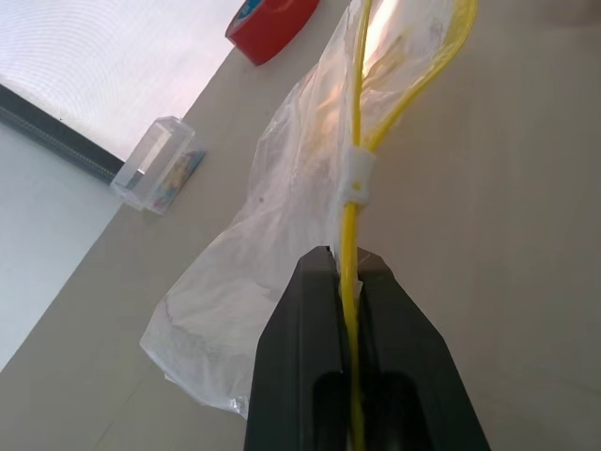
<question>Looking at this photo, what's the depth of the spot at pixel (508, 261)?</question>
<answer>It's 12.1 cm away.</answer>
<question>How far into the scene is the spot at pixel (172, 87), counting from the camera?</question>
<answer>It's about 82.4 cm away.</answer>
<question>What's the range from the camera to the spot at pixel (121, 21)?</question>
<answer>It's roughly 73.4 cm from the lens.</answer>
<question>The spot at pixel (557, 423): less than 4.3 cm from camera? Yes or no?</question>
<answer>No.</answer>
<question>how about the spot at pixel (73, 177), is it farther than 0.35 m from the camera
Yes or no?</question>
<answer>Yes.</answer>
